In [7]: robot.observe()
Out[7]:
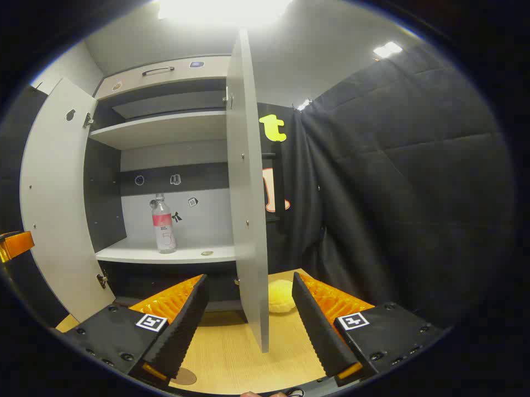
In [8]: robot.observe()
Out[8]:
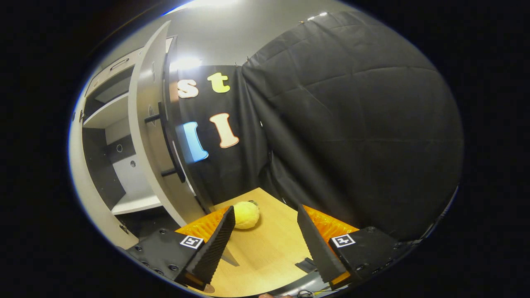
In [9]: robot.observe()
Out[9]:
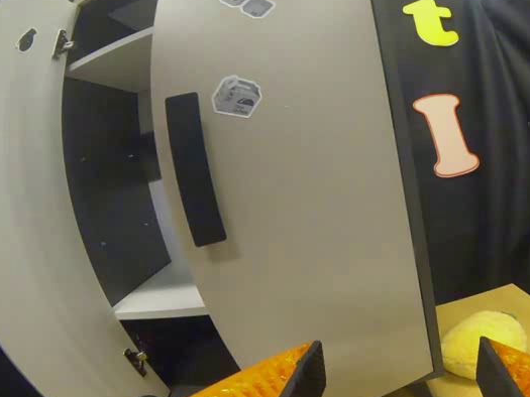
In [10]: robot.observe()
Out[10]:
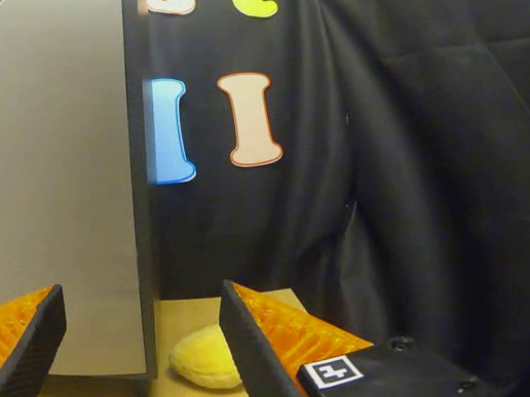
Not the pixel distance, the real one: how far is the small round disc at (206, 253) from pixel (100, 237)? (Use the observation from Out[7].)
about 0.372 m
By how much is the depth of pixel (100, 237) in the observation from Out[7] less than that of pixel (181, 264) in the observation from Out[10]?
0.552 m
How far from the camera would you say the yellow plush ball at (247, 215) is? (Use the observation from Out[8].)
about 0.549 m
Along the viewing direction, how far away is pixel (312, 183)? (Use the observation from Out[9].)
about 0.324 m
